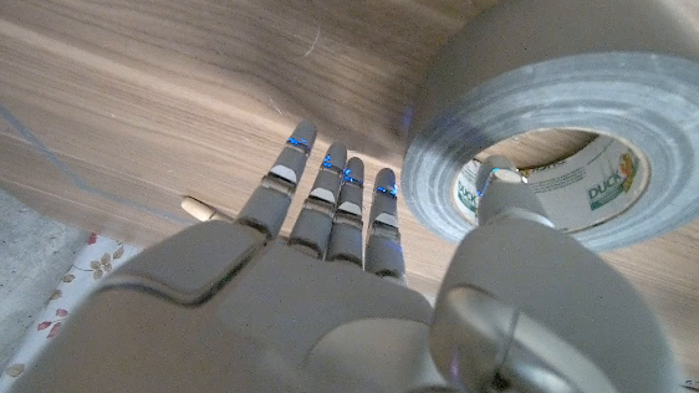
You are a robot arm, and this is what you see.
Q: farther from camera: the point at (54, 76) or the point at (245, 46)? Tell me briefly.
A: Probably the point at (54, 76).
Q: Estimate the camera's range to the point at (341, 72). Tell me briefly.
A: I'd say 15.9 cm.
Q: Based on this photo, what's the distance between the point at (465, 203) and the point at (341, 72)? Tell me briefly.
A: Best guess: 9.9 cm.
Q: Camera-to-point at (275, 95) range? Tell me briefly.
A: 18.2 cm from the camera.
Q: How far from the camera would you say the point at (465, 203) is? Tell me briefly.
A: Roughly 15.6 cm from the viewpoint.
